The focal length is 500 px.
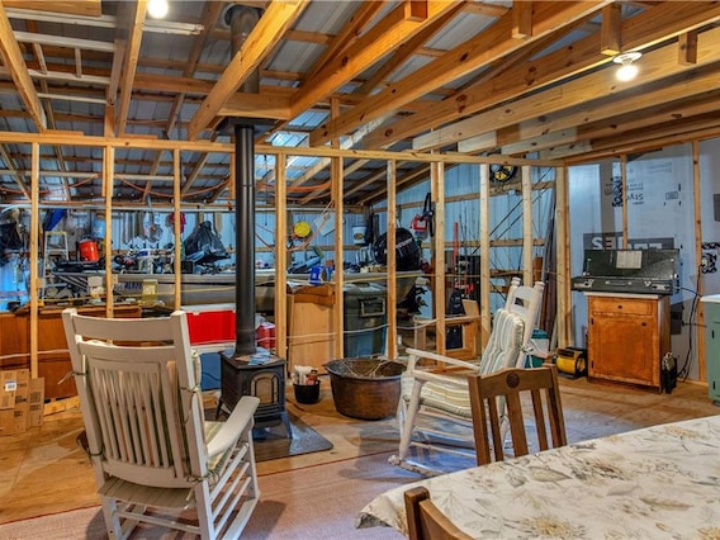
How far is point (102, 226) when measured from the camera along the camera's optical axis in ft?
32.9

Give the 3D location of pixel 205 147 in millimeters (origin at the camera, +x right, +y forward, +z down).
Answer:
(-1417, 4569, -1123)

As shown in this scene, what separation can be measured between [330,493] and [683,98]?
383cm

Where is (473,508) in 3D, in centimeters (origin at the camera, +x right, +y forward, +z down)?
(26, 115, 55)

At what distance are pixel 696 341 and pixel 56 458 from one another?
5.63 m

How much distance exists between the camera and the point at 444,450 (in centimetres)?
329

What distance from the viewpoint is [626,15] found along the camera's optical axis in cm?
360

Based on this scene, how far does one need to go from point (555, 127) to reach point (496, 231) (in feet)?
11.7

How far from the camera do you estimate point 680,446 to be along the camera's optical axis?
1531mm

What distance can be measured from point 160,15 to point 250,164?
57.6 inches

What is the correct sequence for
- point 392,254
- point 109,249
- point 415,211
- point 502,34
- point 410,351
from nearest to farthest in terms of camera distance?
1. point 502,34
2. point 410,351
3. point 109,249
4. point 392,254
5. point 415,211

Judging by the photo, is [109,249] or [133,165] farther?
[133,165]

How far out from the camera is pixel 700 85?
11.4 ft

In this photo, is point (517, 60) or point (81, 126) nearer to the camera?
point (517, 60)

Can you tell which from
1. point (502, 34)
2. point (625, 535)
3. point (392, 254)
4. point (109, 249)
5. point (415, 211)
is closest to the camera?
point (625, 535)

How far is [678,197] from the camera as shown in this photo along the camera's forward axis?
5.15 m

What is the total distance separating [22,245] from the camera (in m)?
8.70

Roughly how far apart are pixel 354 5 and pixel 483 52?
1.02m

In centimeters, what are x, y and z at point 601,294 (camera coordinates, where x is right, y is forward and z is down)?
(241, 506, 25)

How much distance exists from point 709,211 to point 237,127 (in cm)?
450

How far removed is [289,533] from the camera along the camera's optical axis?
2.36m

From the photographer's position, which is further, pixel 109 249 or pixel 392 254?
pixel 392 254

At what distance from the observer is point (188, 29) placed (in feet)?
10.1
